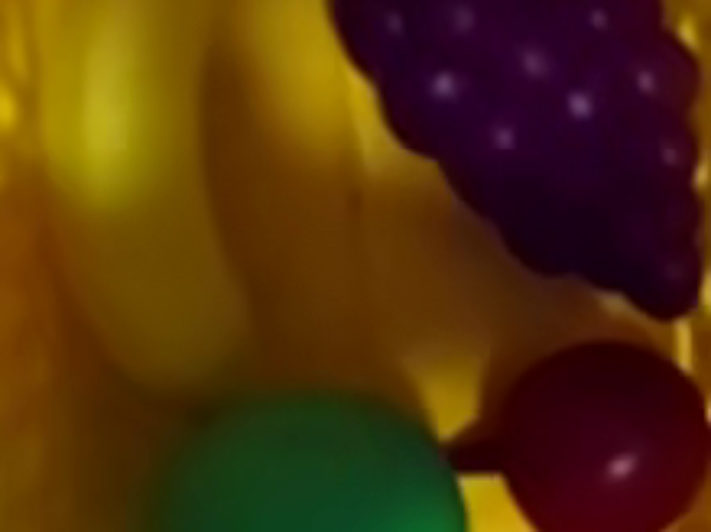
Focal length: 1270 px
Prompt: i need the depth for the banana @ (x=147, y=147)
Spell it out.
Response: Twenty-three centimetres.

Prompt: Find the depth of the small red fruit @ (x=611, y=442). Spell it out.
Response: Twenty-five centimetres.

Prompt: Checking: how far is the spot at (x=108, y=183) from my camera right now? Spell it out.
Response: Twenty-three centimetres.

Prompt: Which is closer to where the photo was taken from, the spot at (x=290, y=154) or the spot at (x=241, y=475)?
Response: The spot at (x=241, y=475).

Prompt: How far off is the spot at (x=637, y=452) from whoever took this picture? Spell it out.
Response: Twenty-five centimetres.

